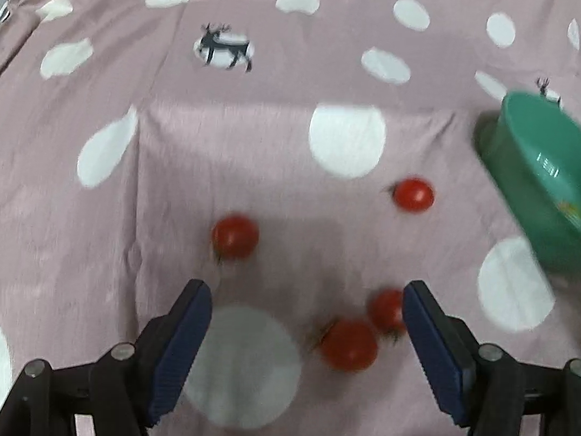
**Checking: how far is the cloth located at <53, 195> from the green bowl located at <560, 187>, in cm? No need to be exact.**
roughly 52 cm

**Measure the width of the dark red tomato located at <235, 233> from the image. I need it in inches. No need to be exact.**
Around 1 in, I'd say.

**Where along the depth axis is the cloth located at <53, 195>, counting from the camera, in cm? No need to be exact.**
I'd say 19 cm.

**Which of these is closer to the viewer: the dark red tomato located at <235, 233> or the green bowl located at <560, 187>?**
I'd say the dark red tomato.

